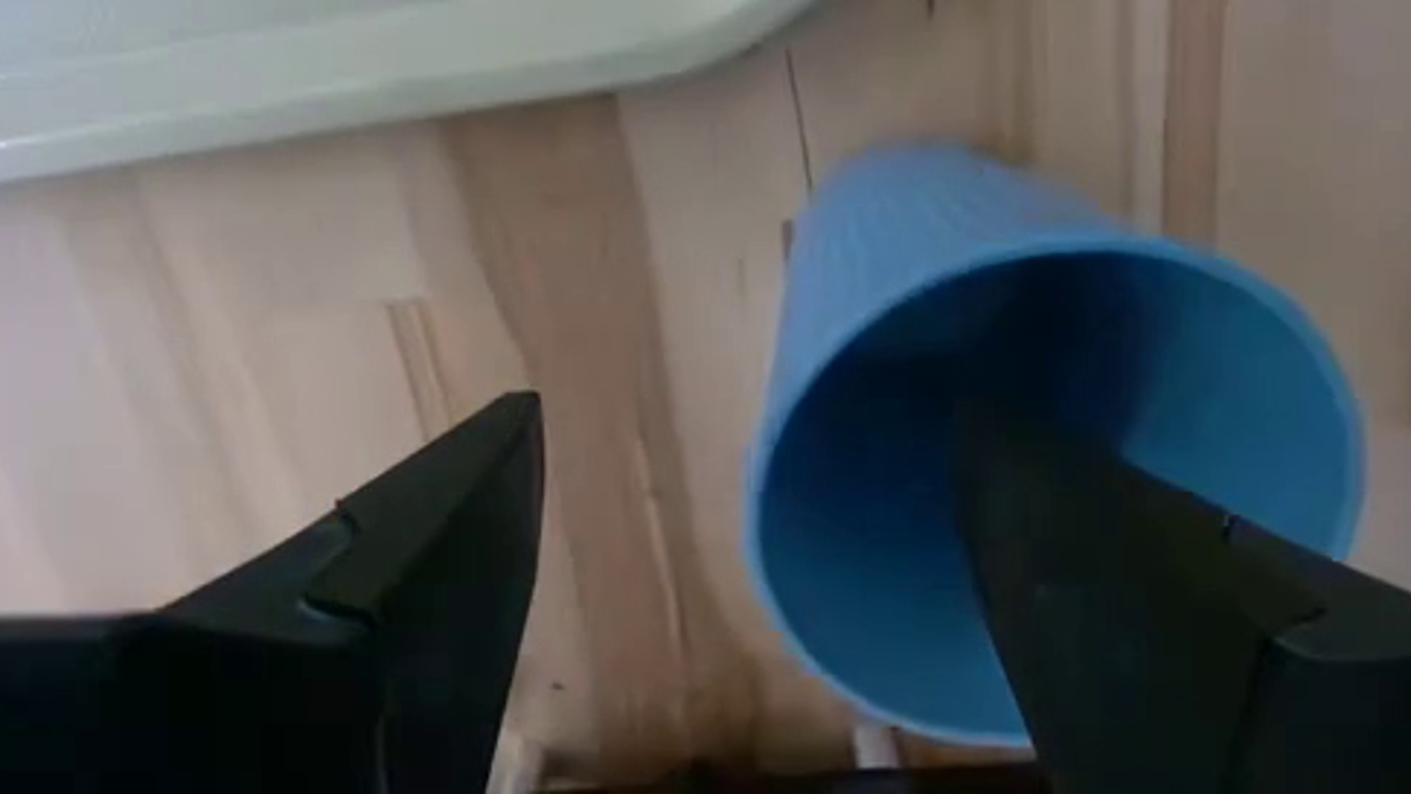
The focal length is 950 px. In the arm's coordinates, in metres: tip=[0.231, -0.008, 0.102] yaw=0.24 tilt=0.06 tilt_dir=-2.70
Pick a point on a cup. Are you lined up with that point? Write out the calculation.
Cup: at (1220, 391)
Where the gripper would land: (760, 181)
Gap right in the picture ~ 0.070 m
Gap up in the picture ~ -0.011 m
Picture right, in the arm's axes = (cos(yaw), sin(yaw)) = (cos(0.24), sin(0.24)) = (0.971, 0.238)
Picture up, in the arm's axes = (-sin(yaw), cos(yaw)) = (-0.238, 0.971)
Move = gap right * picture right + gap up * picture up = 0.070 * (0.971, 0.238) + (-0.011) * (-0.238, 0.971) = (0.071, 0.006) m
Target = tip + move = (0.231, -0.008) + (0.071, 0.006) = (0.302, -0.002) m
Length of the move = sqrt(0.071**2 + 0.006**2) = 0.071 m
Lined up (within 0.02 m)? 0.071 >= 0.02, so no
